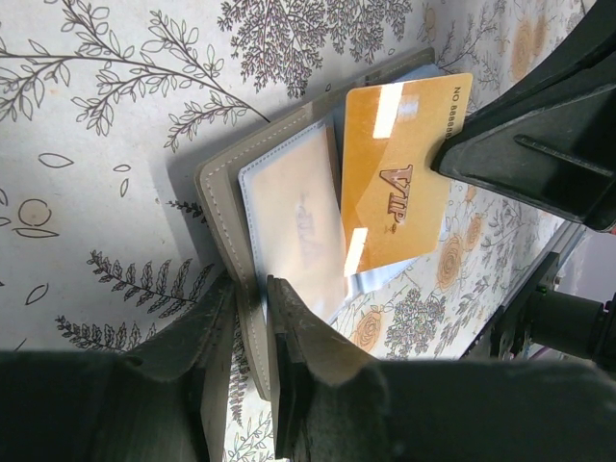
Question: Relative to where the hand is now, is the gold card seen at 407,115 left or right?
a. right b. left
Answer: a. right

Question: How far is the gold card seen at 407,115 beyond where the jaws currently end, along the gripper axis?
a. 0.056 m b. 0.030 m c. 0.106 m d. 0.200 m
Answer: a. 0.056 m

